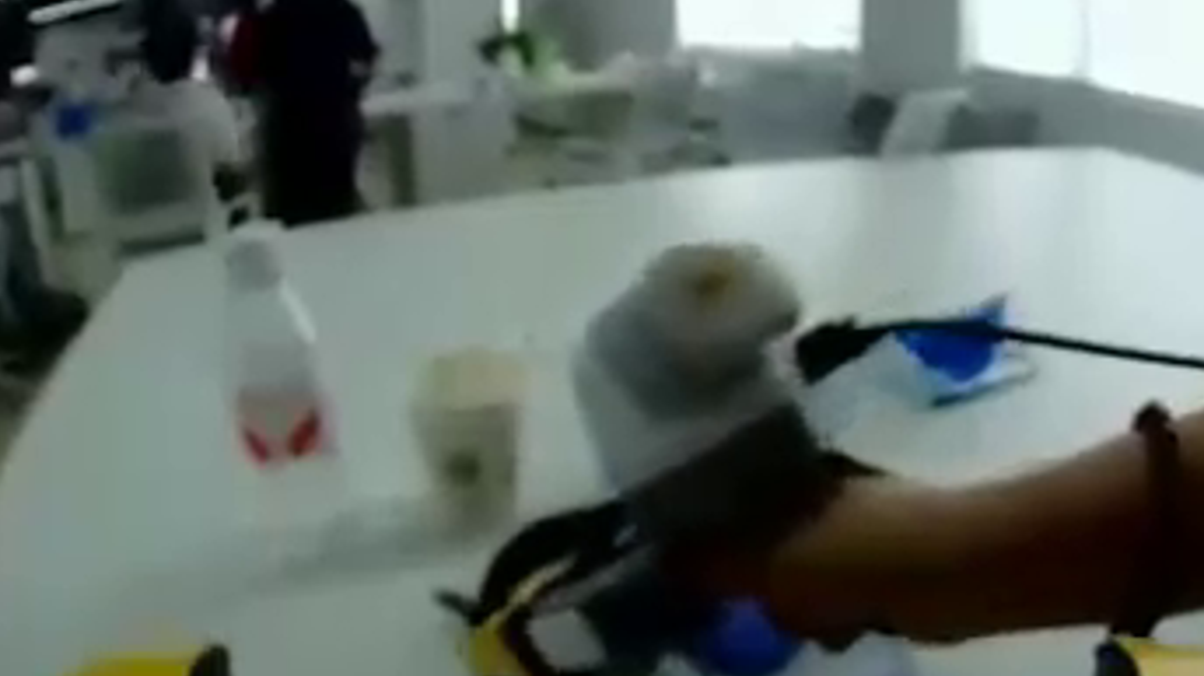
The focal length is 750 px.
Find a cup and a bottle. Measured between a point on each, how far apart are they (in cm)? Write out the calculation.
Cup: pixel (470, 453), depth ≈ 36.9 cm
Bottle: pixel (285, 425), depth ≈ 33.0 cm
Difference in the image plane ≈ 8.8 cm
Depth difference = 36.9 − 33.0 = 3.9 cm
Straight-line distance = √(difference in the image plane² + depth difference²) = √(8.8² + 3.9²) = 9.6 cm
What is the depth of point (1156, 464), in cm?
16.1
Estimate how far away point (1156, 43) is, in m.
1.969
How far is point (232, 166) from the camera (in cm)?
221.7
